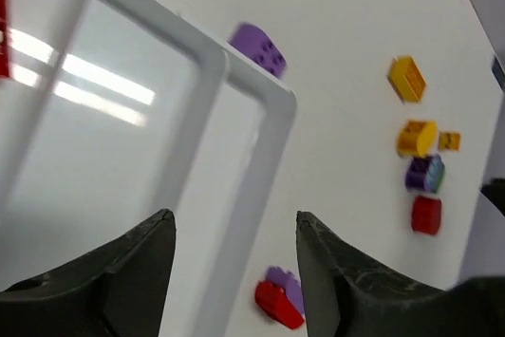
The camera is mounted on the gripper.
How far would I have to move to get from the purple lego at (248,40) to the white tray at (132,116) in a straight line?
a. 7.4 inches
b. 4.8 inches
b
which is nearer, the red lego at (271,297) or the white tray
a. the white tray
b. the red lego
a
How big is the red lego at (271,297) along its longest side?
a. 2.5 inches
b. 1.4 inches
a
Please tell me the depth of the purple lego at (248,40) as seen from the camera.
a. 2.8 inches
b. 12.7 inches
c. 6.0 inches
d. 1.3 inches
b
